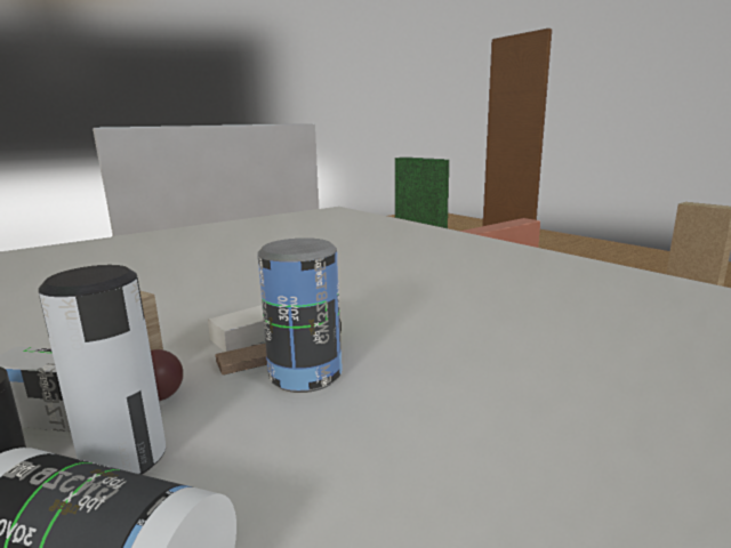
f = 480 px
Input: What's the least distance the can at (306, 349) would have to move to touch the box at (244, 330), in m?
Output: about 0.058 m
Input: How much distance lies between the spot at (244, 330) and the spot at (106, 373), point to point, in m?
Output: about 0.210 m
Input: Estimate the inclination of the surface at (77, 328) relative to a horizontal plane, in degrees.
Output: about 90°
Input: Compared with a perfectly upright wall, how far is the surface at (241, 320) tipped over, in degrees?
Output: about 89°
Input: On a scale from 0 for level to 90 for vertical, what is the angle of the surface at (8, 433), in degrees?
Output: about 89°
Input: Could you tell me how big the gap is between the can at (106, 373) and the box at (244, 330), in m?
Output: about 0.137 m
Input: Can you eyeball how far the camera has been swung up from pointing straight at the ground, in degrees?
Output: about 73°
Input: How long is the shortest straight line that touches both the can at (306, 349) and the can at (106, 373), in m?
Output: about 0.099 m
